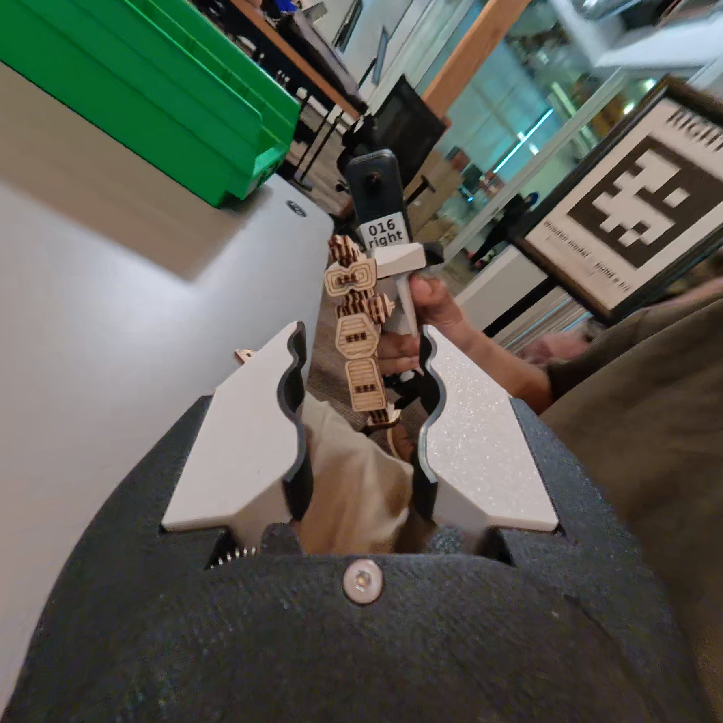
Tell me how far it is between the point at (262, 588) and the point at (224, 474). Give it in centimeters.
The distance is about 2.8 centimetres.
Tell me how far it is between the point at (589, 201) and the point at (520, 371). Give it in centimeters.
The distance is about 41.9 centimetres.
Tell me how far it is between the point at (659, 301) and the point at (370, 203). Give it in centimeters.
The distance is about 117.2 centimetres.
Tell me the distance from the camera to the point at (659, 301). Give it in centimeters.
It's 100.0 centimetres away.
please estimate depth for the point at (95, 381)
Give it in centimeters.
I'd estimate 16.6 centimetres.
